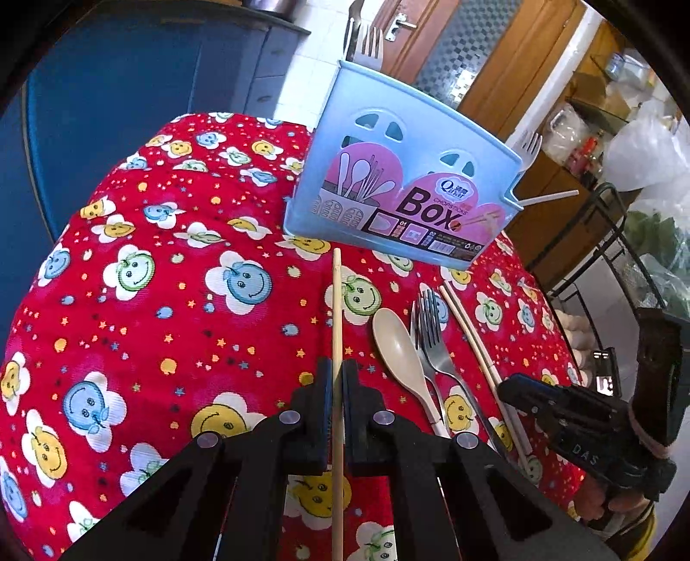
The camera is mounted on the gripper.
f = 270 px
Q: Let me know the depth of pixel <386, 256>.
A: Approx. 8.2 inches
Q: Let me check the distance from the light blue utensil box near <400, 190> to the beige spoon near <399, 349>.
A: Approx. 4.2 inches
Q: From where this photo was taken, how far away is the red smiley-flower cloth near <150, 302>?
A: Approx. 4.9 inches
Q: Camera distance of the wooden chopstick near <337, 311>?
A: Approx. 5.5 inches
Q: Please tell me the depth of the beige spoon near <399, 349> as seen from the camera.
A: Approx. 6.4 inches
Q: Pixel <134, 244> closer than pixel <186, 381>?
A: No
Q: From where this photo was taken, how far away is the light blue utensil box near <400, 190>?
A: Approx. 6.7 inches
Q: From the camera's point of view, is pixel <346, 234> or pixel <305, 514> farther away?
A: Pixel <346, 234>
